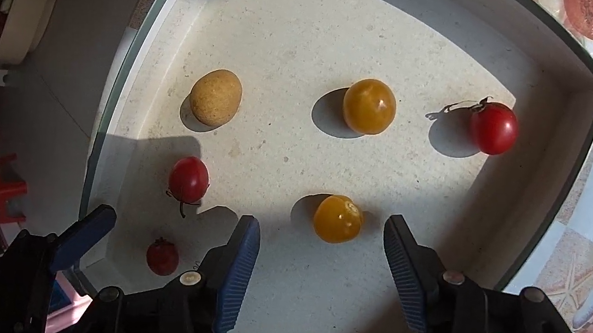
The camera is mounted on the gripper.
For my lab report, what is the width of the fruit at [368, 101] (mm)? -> 22 mm
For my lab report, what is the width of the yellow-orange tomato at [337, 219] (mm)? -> 21 mm
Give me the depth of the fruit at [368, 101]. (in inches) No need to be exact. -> 4 in
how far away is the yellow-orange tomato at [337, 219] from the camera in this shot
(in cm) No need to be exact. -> 12 cm
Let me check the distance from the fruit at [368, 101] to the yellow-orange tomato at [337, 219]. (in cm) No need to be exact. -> 5 cm
